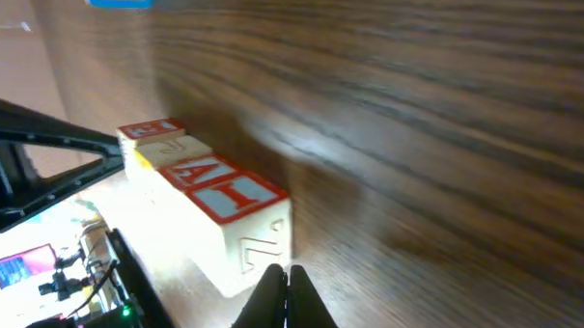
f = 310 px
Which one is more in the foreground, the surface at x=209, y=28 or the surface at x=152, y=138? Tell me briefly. The surface at x=209, y=28 is closer.
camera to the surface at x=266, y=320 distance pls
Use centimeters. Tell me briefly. That's 6.1cm.
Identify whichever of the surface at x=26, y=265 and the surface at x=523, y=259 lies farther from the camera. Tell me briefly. It's the surface at x=26, y=265.
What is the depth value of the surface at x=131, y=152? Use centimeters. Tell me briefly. 16.1cm.
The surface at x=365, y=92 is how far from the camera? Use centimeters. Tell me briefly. Close to 7.9cm.
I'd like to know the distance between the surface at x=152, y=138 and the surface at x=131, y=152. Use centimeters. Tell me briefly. ~1.3cm
